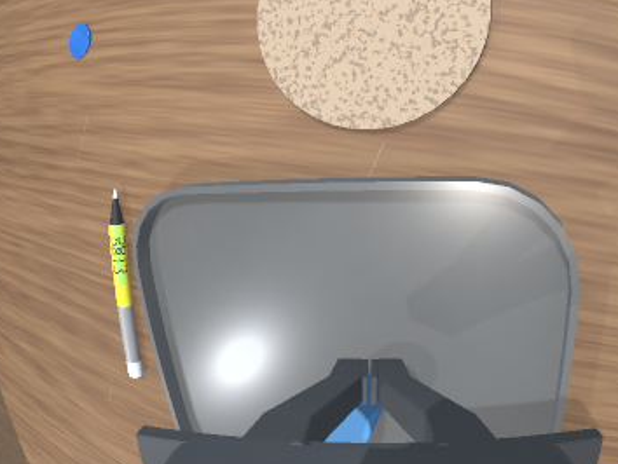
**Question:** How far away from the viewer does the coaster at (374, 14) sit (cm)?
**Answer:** Roughly 15.8cm.

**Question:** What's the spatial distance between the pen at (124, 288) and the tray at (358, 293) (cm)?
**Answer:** Straight line: 13.7cm.

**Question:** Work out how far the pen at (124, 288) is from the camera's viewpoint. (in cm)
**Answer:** It's about 24.6cm away.

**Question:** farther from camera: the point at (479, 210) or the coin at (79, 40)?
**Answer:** The coin at (79, 40) is the farther one.

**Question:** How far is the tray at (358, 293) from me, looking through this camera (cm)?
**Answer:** It's about 19.1cm away.

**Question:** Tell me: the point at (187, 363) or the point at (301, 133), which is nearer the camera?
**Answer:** The point at (301, 133), I think.

